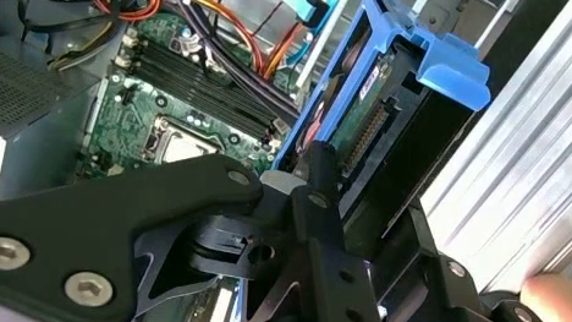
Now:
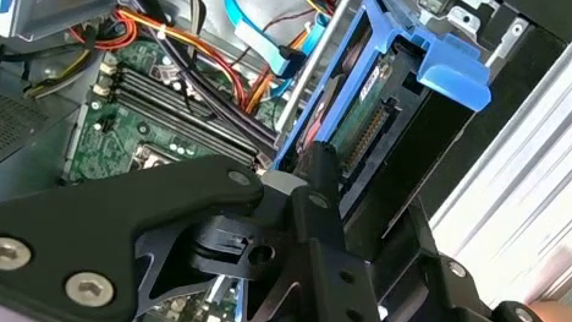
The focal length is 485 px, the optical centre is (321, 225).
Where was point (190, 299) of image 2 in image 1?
hidden
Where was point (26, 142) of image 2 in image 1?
[52, 108]
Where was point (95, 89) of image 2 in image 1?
[117, 61]
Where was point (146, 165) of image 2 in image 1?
[163, 139]
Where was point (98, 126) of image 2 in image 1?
[118, 98]
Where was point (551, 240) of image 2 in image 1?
[553, 213]
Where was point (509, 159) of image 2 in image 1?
[511, 132]
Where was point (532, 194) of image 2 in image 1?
[534, 166]
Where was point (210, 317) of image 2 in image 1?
[222, 290]
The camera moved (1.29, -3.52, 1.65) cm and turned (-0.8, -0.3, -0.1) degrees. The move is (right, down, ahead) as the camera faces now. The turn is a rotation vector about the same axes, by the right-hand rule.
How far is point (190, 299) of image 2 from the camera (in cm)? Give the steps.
Match in image 1: hidden, so can't triangulate
Estimated depth ≈ 52.8 cm
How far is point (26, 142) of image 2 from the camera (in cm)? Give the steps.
Match in image 1: (52, 108)
Lens distortion: small
Without the rotation = (52, 108) rotated by (0.8, 0.3, 0.1) degrees = (55, 101)
Disparity in y = 101 − 142 = -41 px
Pixels from centre = 101 − 225 = -124 px
Depth = (focal length × move down − pixels from centre × move ahead) ÷ disparity = (485 × (-3.52) − (-124) × 1.65) ÷ (-41) = (-1707.2 − (-204.6)) ÷ (-41) = -1502.6 ÷ (-41) = 36.6 cm
